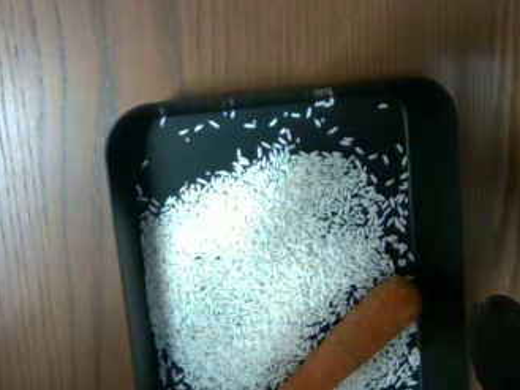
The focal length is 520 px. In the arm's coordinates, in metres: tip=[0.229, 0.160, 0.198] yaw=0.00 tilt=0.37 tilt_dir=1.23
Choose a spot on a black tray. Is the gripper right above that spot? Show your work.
Black tray: pixel (141, 141)
Where the gripper would land: (175, 165)
Gap right in the image ≈ -0.020 m
Gap up in the image ≈ 0.014 m
Image right, in the arm's axes = (cos(yaw), sin(yaw)) = (cos(0.00), sin(0.00)) = (1.000, 0.000)
Image up, in the arm's axes = (-sin(yaw), cos(yaw)) = (0.000, 1.000)
Move = gap right × image right + gap up × image up = -0.020 × (1.000, 0.000) + 0.014 × (0.000, 1.000) = (-0.020, 0.014) m
Goal = tip + move = (0.229, 0.160) + (-0.020, 0.014) = (0.209, 0.174) m
Distance to move = √((-0.020)² + 0.014²) = 0.024 m
Lined up (within 0.02 m)? 0.024 ≥ 0.02, so no
